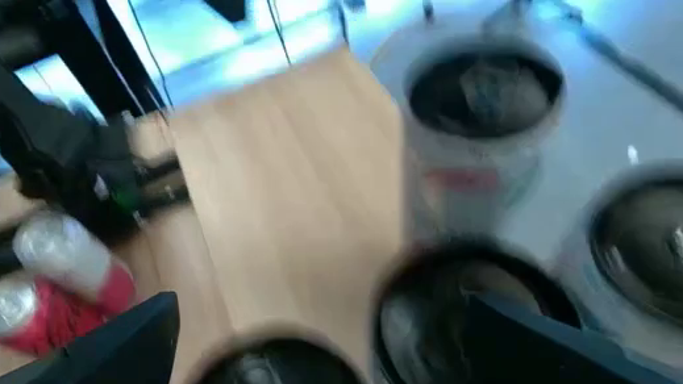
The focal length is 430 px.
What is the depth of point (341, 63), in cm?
41.3
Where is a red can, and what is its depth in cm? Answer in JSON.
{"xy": [36, 317], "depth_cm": 36.7}
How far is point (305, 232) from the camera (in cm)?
32.2
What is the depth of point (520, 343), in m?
0.09
